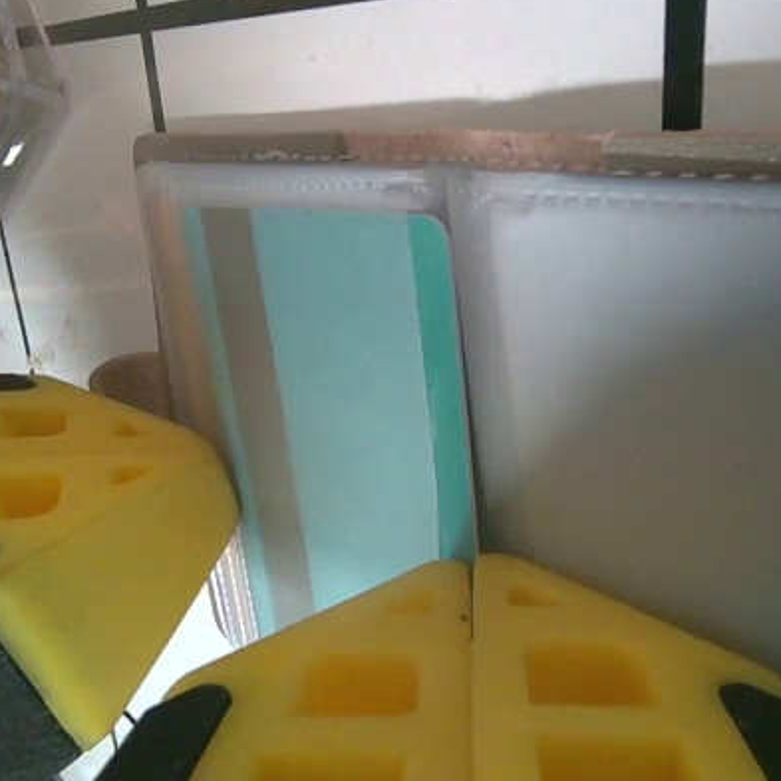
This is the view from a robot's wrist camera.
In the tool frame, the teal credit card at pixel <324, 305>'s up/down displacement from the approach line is 2.9 cm up.
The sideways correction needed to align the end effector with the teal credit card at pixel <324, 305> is 1.8 cm left.
